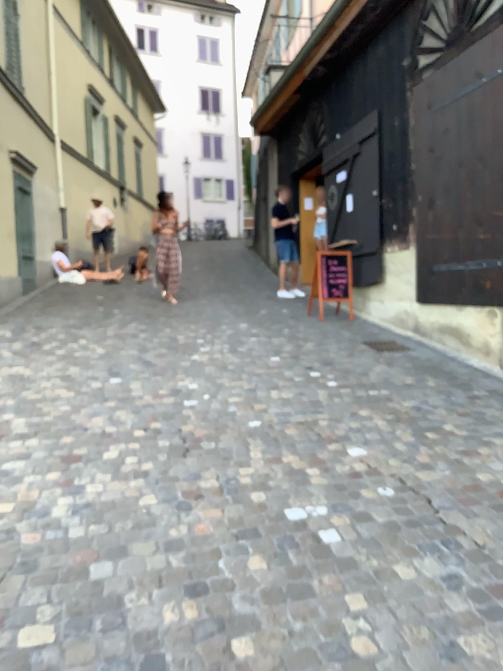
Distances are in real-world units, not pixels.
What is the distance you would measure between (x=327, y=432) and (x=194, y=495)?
113 cm

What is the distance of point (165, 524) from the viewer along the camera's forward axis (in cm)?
246

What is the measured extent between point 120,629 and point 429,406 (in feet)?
9.20

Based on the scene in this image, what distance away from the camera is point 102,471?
2963 mm

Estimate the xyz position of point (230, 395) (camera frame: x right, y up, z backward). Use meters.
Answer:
(-0.15, -0.51, -4.27)

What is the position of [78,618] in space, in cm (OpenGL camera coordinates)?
(-57, -96, -188)

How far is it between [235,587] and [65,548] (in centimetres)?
73

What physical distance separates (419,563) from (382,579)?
189 millimetres

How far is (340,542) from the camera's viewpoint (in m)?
2.34

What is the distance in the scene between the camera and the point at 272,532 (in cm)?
242

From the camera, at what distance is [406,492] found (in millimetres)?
2754

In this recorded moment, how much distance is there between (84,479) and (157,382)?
174cm

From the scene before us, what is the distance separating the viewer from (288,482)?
2877mm

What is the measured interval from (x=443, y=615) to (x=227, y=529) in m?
0.91

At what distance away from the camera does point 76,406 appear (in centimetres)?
400

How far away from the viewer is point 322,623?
1.88 metres

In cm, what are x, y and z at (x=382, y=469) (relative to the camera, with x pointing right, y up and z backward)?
(70, -75, -303)

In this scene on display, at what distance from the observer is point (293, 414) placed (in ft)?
12.7
